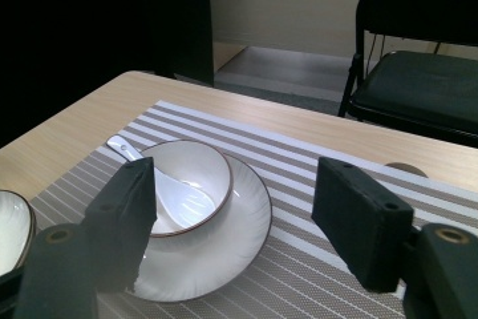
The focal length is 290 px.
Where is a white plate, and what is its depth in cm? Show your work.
Position in the image: (182, 273)
Endpoints: (154, 300), (262, 183)
Apparent size = √((262 - 154)² + (300 - 183)²) = 159 px
Real size ≈ 15.0 cm
Distance = focal length × real size / apparent size = 290 × 15.0 / 159 = 27.4 cm
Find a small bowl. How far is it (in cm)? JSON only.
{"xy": [189, 160], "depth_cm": 30.5}
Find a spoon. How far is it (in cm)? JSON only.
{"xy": [189, 205], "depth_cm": 28.2}
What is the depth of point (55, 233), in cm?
6.5
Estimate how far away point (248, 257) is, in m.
0.252
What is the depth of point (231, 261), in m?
0.266
